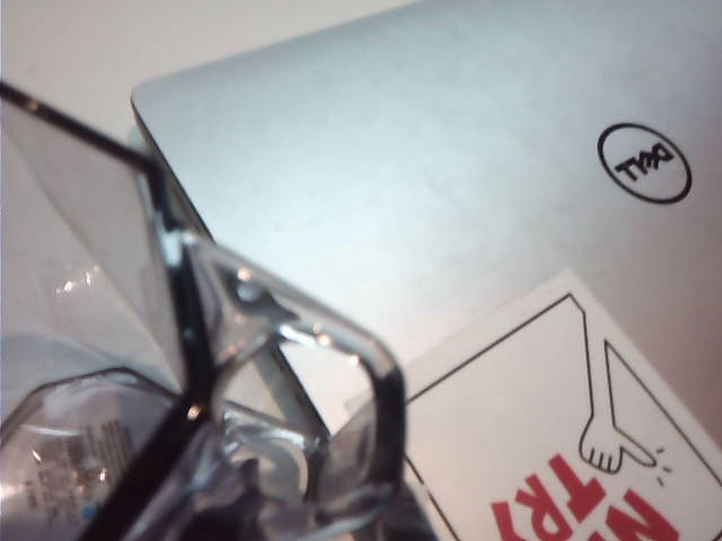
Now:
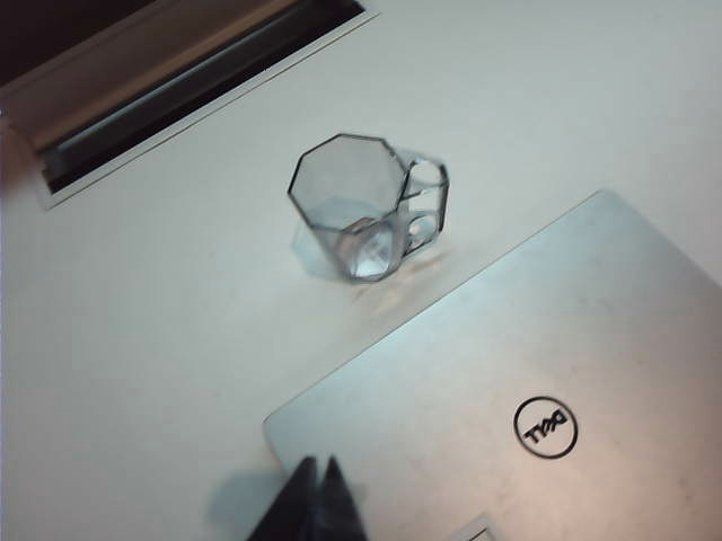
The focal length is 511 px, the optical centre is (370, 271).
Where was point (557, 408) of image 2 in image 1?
[658, 141]
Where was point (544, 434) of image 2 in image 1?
[644, 171]
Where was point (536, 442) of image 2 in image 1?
[634, 180]
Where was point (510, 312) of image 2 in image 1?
[573, 22]
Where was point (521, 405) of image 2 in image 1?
[606, 130]
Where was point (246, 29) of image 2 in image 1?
out of view
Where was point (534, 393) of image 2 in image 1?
[622, 119]
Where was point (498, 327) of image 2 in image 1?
[558, 35]
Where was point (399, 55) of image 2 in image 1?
out of view
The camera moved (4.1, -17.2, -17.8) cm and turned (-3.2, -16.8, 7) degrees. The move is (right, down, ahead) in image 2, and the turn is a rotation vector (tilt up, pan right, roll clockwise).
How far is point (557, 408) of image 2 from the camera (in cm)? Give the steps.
In image 1: (658, 141)
Lens distortion: small
Without the rotation = (658, 141) rotated by (3.2, 16.8, -7) degrees = (885, 18)
Disparity in y = 18 - 408 = -390 px
Pixels from centre = 18 - 271 = -253 px
Depth = (focal length × move down - pixels from centre × move ahead) / disparity = (511 × (-17.2) - (-253) × (-17.8)) / (-390) = (-8789.2 - 4503.4) / (-390) = -13292.6 / (-390) = 34.1 cm
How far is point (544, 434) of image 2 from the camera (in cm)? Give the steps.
In image 1: (644, 171)
Lens distortion: small
Without the rotation = (644, 171) rotated by (3.2, 16.8, -7) degrees = (866, 60)
Disparity in y = 60 - 434 = -374 px
Pixels from centre = 60 - 271 = -211 px
Depth = (focal length × move down - pixels from centre × move ahead) / disparity = (511 × (-17.2) - (-211) × (-17.8)) / (-374) = (-8789.2 - 3755.8) / (-374) = -12545 / (-374) = 33.5 cm
